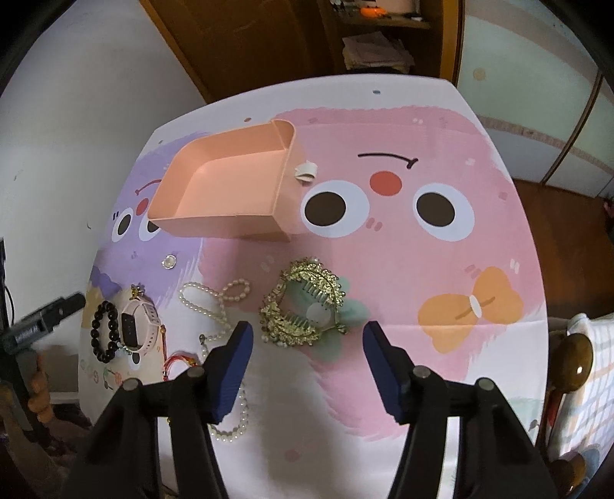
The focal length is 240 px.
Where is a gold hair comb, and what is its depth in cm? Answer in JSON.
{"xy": [288, 329], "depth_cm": 18.9}
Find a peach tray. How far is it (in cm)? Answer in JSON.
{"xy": [231, 184], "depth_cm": 26.8}
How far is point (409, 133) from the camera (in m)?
0.243
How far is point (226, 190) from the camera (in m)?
0.267
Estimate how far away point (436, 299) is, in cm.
17.4
